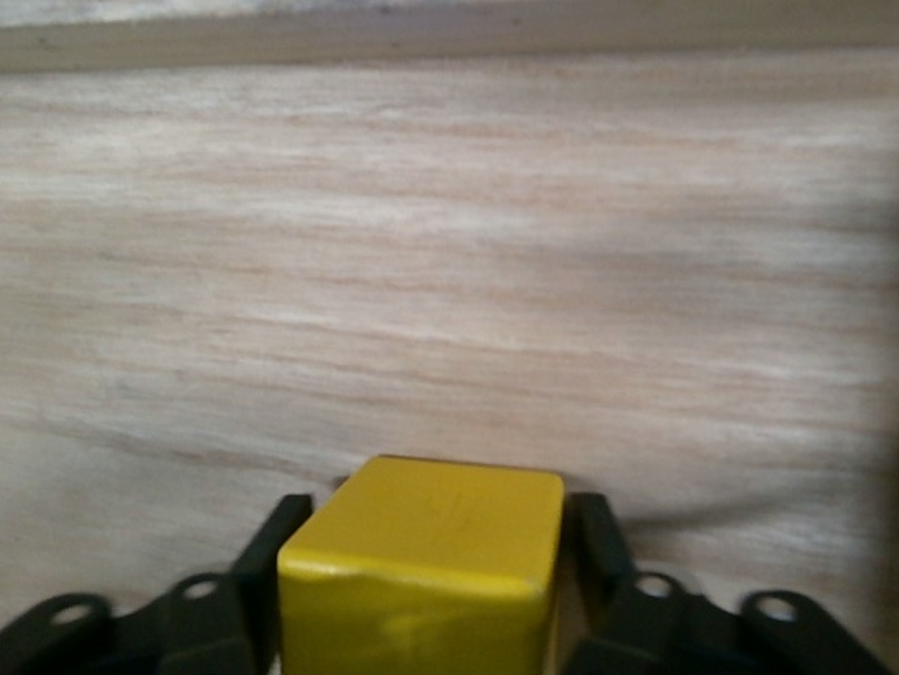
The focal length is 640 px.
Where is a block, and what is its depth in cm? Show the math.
Location: (423, 570)
Edges: (277, 577), (556, 577)
Size in the image = 556 - 277 = 279 px
Actual size ~ 5.0 cm
Distance = focal length * actual size / size in the image = 640 * 5.0 / 279 = 11.5 cm
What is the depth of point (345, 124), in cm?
15.1
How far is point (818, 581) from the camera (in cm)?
15.0
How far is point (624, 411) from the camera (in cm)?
15.2
